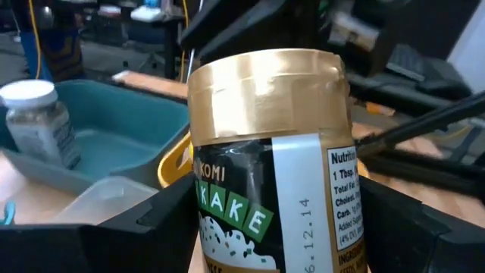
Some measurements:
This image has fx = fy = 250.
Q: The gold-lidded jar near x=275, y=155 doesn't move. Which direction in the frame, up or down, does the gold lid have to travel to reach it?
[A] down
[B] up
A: [A] down
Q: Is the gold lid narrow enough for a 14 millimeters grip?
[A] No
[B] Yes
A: [A] No
